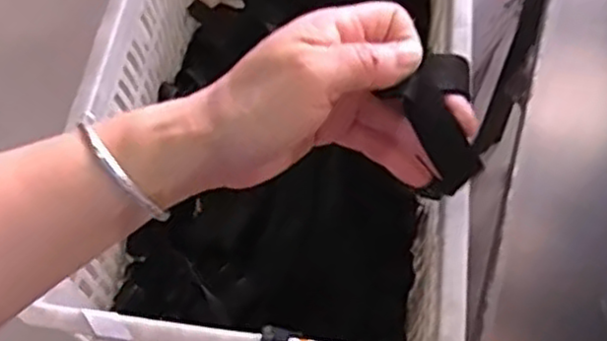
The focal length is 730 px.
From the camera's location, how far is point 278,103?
0.31 m

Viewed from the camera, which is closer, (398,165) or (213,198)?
(398,165)

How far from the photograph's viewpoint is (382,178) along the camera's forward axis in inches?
24.87

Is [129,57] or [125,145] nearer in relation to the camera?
[125,145]

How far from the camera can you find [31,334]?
114.1 centimetres

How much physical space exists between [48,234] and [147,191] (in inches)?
1.83

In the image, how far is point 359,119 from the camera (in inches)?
14.83

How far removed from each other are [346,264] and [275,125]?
347mm

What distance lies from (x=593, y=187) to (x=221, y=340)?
424mm

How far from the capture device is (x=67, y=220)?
0.32 meters

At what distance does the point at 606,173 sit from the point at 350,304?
28.0 cm

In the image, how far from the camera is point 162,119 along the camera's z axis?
0.32 meters

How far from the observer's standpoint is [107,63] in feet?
1.85

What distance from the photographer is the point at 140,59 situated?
61.7 centimetres

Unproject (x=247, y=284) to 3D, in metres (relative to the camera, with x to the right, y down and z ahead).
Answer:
(-0.048, 0.097, 0.632)

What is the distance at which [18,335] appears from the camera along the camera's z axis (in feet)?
3.71

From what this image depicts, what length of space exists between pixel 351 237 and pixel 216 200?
12.2 cm

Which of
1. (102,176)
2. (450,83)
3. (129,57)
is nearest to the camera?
(102,176)

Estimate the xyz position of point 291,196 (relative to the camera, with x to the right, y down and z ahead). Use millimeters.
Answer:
(-11, 22, 630)

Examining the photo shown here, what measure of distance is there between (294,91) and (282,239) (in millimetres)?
331

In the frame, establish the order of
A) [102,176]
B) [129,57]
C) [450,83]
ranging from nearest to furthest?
[102,176] < [450,83] < [129,57]

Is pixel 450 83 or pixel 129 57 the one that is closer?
pixel 450 83

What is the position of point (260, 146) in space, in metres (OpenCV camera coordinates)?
(-0.019, -0.011, 0.323)
